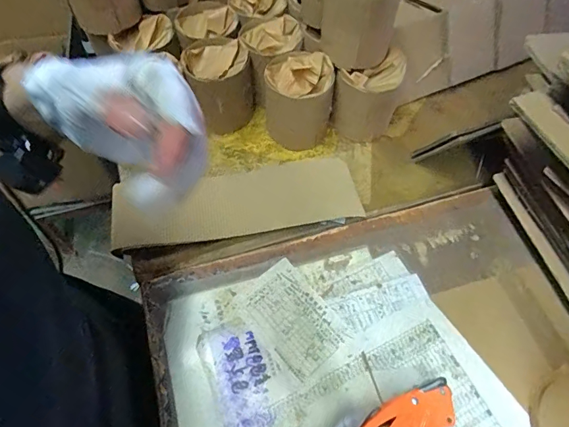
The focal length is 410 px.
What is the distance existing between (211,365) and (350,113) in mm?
434

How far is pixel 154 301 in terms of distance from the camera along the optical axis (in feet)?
1.764

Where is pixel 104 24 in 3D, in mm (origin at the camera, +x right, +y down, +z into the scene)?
(-290, -304, 652)

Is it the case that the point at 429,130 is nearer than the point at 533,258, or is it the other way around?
the point at 533,258

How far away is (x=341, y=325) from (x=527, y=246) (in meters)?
0.304

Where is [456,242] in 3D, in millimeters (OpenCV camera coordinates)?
(257, 44, 604)

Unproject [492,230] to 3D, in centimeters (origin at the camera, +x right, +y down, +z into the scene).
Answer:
(31.2, 2.5, 60.6)

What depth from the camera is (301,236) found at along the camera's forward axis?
0.602 meters

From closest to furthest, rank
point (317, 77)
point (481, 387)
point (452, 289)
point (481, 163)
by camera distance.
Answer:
point (481, 387), point (452, 289), point (317, 77), point (481, 163)

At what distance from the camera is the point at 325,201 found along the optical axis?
2.060 feet

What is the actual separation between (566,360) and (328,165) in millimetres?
416

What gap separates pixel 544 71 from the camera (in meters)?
0.478

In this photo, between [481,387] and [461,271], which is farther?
[461,271]

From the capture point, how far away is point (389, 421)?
0.421 metres

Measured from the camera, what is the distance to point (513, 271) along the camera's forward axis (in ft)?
1.874

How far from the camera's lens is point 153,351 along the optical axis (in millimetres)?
510

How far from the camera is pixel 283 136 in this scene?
2.464 feet

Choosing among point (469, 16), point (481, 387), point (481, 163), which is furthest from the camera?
point (469, 16)

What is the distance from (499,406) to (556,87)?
14.71 inches

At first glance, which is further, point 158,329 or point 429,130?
point 429,130

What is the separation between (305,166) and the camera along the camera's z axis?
2.213ft

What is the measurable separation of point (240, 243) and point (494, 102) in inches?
19.89

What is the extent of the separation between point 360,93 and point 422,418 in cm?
44.4
